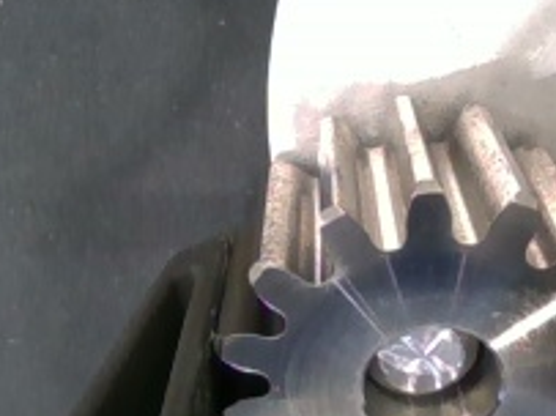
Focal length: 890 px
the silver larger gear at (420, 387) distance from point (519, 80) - 4.2 cm
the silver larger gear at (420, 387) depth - 10.9 cm
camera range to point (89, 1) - 13.0 cm
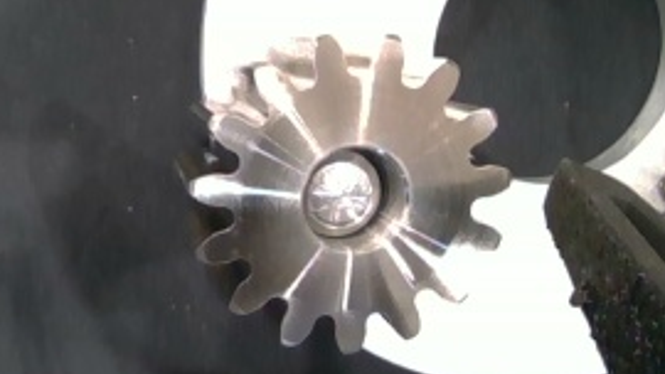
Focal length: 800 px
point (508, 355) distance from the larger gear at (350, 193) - 6.3 cm
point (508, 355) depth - 16.7 cm
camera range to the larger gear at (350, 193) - 12.3 cm
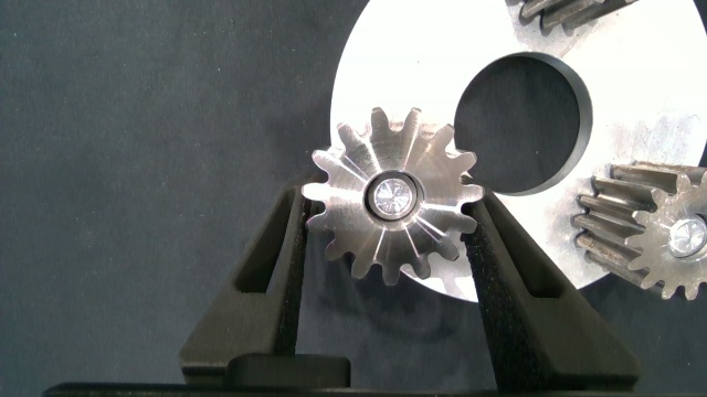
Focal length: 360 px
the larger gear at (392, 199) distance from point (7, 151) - 14.1 cm
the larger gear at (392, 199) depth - 10.0 cm
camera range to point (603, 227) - 11.9 cm
